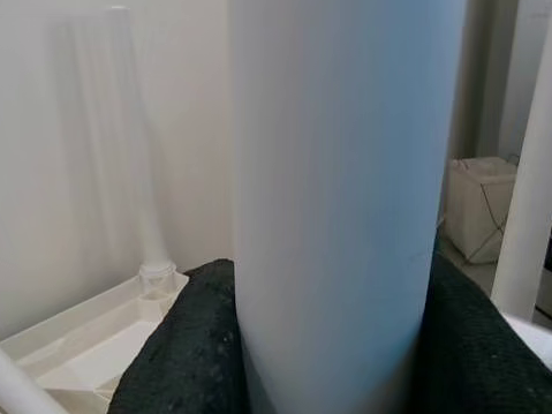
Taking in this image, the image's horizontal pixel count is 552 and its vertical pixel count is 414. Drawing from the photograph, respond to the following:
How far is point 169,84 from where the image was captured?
74.7 centimetres

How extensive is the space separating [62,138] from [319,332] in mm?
648

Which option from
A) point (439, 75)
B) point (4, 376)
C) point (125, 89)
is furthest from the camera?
point (125, 89)

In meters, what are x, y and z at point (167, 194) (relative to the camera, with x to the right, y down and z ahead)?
(-0.178, -0.020, 0.776)

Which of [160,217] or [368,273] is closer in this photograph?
[368,273]

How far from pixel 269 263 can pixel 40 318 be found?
0.678 m

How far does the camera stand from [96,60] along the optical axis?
25.63 inches

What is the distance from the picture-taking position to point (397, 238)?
62 mm

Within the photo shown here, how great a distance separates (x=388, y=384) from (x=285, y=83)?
4.6 cm

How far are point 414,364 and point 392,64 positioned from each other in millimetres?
45

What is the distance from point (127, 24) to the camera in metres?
0.640

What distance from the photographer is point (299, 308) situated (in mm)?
63

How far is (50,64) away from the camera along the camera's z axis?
23.81 inches

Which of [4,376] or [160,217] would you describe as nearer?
[4,376]

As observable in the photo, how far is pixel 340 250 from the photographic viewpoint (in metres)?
0.060

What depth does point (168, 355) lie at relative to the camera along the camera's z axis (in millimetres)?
61

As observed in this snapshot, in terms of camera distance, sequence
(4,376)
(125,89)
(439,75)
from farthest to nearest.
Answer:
(125,89), (4,376), (439,75)

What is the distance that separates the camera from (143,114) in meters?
0.693

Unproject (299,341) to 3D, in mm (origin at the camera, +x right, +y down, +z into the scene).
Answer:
(3, 19, 64)

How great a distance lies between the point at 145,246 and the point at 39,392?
0.935 feet

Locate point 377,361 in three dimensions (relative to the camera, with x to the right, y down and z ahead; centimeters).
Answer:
(1.5, 2.2, 6.6)

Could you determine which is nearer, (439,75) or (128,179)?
(439,75)
